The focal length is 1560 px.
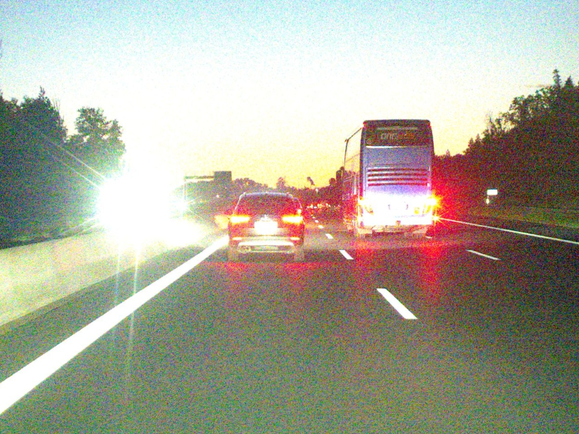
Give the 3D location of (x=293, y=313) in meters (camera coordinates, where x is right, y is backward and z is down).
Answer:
(0.05, -19.63, 1.20)

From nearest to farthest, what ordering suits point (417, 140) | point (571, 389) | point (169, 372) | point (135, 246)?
point (571, 389) → point (169, 372) → point (135, 246) → point (417, 140)

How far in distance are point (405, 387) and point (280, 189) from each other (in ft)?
74.1

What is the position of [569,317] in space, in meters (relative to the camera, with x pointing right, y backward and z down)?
(3.46, -19.25, 1.23)

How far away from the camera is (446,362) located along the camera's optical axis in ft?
45.8

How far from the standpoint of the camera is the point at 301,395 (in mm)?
11599

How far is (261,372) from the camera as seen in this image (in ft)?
43.8

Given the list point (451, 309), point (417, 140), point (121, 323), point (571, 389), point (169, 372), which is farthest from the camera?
point (417, 140)

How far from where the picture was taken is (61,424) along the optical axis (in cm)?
1034

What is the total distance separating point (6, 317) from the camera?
17449mm

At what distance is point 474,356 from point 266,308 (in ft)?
19.6

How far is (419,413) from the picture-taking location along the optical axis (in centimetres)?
1079

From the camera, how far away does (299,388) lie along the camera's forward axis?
12.2 meters

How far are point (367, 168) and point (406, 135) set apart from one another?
19.2 feet

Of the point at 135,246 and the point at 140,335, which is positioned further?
the point at 135,246

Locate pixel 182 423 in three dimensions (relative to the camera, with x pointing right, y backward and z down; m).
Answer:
(-0.70, -10.24, 1.35)

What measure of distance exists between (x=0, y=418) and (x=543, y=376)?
15.9 ft

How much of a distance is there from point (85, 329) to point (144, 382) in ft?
16.1

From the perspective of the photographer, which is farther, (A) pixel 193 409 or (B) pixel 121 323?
(B) pixel 121 323

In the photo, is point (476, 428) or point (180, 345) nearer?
point (476, 428)

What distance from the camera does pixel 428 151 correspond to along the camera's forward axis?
50893 mm

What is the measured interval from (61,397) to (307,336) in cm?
514

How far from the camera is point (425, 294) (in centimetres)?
2348
